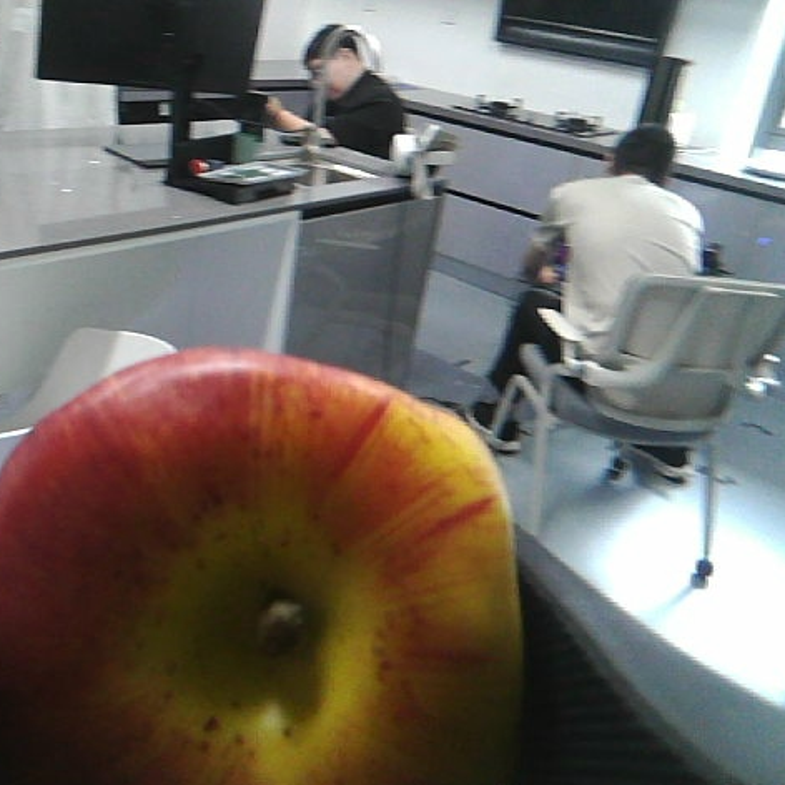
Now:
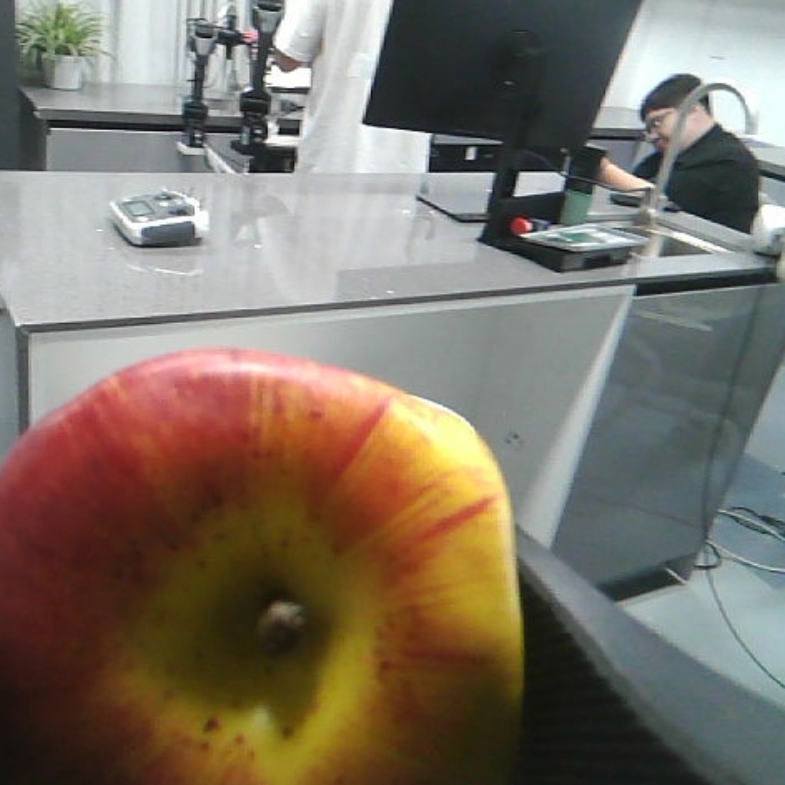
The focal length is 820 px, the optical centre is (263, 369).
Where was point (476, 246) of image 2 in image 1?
[162, 188]
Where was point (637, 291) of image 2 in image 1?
[303, 216]
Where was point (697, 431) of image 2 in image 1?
[373, 333]
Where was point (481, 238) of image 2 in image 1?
[166, 181]
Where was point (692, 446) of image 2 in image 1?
[372, 347]
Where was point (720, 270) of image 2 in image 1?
[368, 192]
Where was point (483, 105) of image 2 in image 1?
[149, 56]
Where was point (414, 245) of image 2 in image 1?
[105, 191]
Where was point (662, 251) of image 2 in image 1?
[324, 182]
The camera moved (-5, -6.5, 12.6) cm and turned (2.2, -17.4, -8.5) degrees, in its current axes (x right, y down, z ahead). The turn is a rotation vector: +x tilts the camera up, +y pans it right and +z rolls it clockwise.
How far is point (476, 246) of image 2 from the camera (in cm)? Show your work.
In image 1: (162, 188)
Lens distortion: small
Corrected for the turn = (162, 188) rotated by (-2.2, 17.4, 8.5) degrees = (438, 224)
Parallax in x = 438 - 476 = -38 px
Pixels from centre = 438 - 263 = 175 px
Depth = (focal length * move right - pixels from centre * move ahead) / parallax = (820 * (-5) - 175 * 12.6) / (-38) = (-4100 - 2205) / (-38) = -6305 / (-38) = 165.9 cm
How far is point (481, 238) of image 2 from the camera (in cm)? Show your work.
In image 1: (166, 181)
Lens distortion: small
Corrected for the turn = (166, 181) rotated by (-2.2, 17.4, 8.5) degrees = (443, 218)
Parallax in x = 443 - 481 = -38 px
Pixels from centre = 443 - 263 = 180 px
Depth = (focal length * move right - pixels from centre * move ahead) / parallax = (820 * (-5) - 180 * 12.6) / (-38) = (-4100 - 2268) / (-38) = -6368 / (-38) = 167.6 cm
